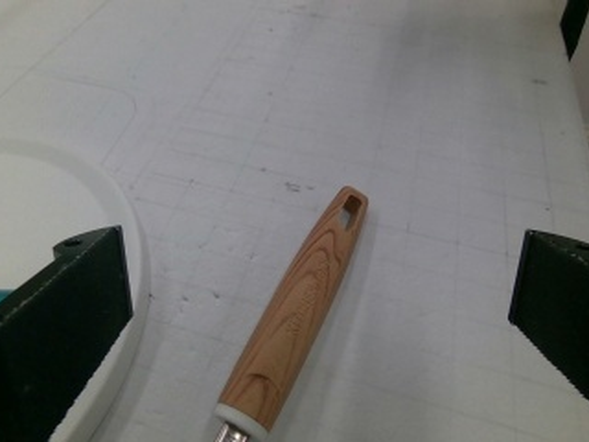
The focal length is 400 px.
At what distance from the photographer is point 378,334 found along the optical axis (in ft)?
0.56

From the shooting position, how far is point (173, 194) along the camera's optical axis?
0.705 ft

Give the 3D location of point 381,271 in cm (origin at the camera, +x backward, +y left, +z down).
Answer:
(-19.1, -4.1, 2.4)

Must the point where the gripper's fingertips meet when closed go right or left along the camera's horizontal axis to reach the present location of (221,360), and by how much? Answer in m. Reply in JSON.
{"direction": "left", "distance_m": 0.035}

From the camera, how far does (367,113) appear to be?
0.26m

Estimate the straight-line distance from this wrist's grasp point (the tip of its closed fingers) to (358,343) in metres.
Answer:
0.07

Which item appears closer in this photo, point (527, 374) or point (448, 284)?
point (527, 374)

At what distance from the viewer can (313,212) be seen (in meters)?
0.21

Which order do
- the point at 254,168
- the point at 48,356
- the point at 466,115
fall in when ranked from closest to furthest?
the point at 48,356 → the point at 254,168 → the point at 466,115

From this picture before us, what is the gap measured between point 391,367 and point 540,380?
0.196 feet

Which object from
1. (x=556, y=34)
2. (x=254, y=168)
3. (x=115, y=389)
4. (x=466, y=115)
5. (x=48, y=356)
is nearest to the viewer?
(x=48, y=356)

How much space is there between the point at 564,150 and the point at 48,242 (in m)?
0.29

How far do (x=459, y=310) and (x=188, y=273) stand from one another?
0.12 meters

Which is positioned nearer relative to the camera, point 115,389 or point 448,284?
point 115,389

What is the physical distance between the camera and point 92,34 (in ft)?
1.02

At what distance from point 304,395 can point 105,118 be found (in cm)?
20.6

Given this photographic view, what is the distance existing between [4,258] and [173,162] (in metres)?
0.10

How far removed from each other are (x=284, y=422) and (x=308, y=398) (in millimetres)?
13

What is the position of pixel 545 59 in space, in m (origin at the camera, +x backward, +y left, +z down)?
(-0.305, -0.188, -0.121)

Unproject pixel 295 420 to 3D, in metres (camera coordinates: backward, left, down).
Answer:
(-0.150, 0.000, 0.075)

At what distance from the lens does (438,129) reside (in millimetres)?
254

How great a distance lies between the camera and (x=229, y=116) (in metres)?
0.26

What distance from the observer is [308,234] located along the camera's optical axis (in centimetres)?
18.6

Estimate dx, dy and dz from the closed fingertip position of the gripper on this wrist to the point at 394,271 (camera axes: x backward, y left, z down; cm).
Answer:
(-7.7, -4.2, 1.6)

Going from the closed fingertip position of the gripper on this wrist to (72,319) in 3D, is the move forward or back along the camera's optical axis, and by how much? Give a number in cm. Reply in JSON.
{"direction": "back", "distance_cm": 4.3}

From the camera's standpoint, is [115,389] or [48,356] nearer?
[48,356]

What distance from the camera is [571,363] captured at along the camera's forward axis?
3.12 inches
